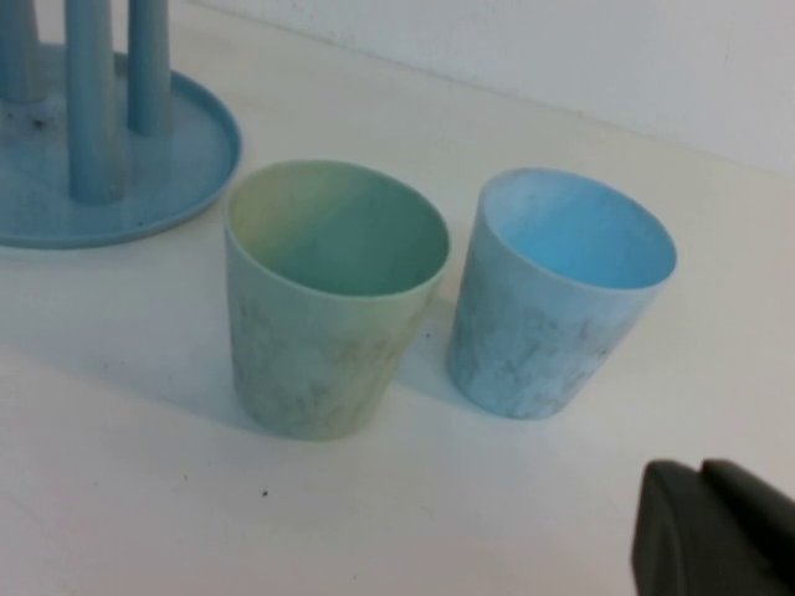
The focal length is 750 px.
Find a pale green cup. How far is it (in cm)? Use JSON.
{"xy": [332, 298], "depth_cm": 22.7}
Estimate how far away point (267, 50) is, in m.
0.53
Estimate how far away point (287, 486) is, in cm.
27.8
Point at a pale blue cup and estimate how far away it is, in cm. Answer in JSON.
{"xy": [559, 292], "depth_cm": 26.2}
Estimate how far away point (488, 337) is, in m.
0.29
